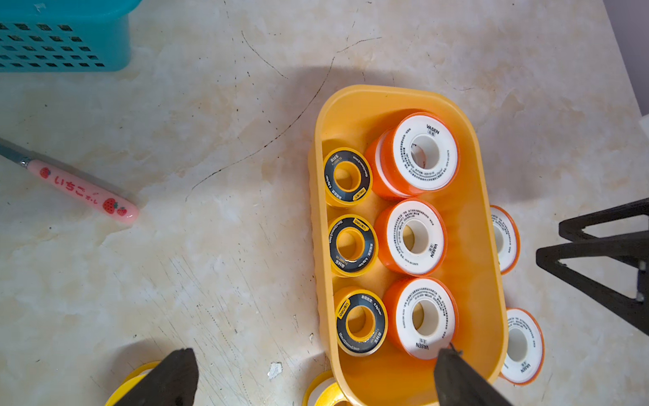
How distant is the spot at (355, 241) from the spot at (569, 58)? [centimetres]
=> 45.1 cm.
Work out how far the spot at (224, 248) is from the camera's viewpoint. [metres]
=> 0.239 m.
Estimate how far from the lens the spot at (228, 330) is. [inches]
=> 9.0 in.
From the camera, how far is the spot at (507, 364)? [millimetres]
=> 291 mm.
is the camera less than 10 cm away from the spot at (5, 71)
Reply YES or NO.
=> NO.
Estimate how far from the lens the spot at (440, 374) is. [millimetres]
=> 93 mm.
